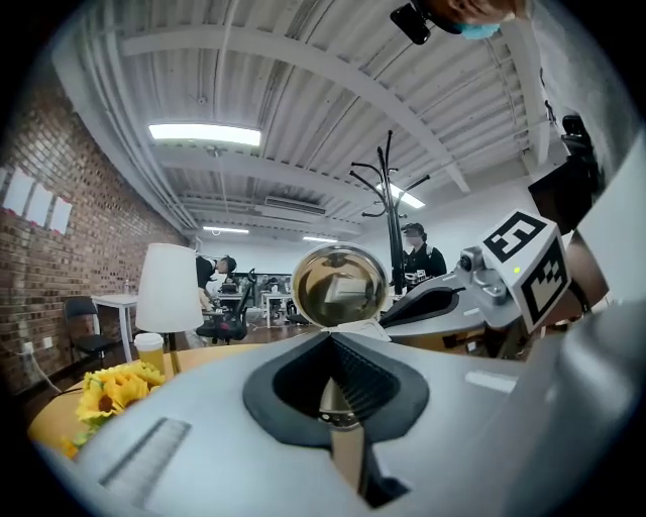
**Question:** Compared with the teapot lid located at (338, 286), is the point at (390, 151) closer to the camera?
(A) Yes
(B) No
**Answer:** B

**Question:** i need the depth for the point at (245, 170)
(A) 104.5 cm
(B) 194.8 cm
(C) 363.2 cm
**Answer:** B

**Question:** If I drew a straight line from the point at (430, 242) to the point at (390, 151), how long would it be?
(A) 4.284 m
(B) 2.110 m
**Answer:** B

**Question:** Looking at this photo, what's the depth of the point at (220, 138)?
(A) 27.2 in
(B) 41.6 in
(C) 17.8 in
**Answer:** B

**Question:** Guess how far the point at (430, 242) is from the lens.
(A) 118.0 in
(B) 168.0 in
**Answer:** A

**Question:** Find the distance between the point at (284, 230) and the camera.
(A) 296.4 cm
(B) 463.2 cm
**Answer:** B

